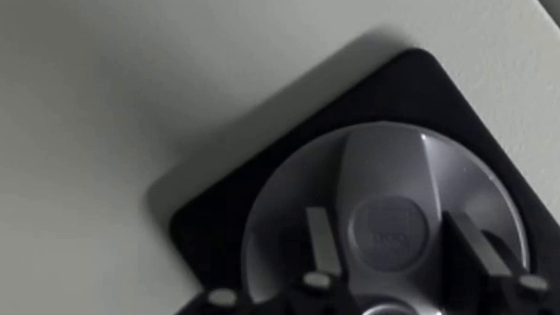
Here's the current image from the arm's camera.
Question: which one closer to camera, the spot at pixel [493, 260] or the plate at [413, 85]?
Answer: spot at pixel [493, 260]

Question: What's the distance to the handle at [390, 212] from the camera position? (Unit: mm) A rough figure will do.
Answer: 162

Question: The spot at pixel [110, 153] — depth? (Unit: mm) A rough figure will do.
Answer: 178

